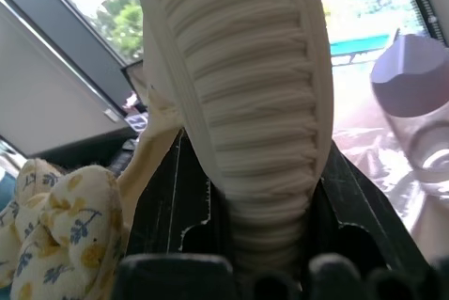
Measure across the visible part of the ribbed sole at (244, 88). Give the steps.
True size ≈ 2.8 cm
Endpoints: (175, 101), (331, 74)
Size in the image = √((331 - 175)² + (101 - 74)²) = 158 px
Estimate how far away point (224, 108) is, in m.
0.061
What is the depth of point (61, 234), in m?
0.087
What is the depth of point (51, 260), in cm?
8.9
